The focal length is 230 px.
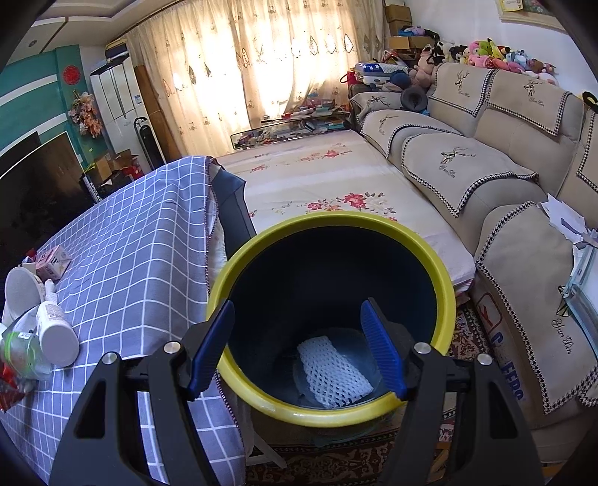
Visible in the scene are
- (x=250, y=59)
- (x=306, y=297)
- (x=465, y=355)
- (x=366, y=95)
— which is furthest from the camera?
(x=250, y=59)

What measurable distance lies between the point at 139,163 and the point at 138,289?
251.7 centimetres

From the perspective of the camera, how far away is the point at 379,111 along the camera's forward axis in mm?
1495

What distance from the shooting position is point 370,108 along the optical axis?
63.08 inches

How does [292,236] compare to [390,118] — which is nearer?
[292,236]

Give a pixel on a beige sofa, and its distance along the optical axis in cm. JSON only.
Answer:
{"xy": [485, 178], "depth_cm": 61.9}

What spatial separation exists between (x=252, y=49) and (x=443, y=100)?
2014 mm

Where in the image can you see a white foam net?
[332, 369]

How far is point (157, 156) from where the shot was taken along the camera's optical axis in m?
1.983

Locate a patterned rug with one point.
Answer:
[335, 463]

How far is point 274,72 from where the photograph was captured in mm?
2033

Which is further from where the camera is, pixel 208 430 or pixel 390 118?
pixel 390 118

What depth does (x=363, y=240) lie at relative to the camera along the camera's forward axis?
0.274 m

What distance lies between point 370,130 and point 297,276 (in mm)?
1648

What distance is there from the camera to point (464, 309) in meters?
0.765

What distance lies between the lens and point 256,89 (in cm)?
216.4

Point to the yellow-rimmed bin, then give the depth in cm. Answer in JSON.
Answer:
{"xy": [332, 411], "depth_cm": 12.5}

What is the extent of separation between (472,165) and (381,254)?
81.6 centimetres

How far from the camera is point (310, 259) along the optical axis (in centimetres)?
30.2

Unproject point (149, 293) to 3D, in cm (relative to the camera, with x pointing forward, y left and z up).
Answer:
(17.5, 13.4, -4.4)

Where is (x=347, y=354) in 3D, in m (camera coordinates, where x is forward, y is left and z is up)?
(0.348, -0.084, -0.183)
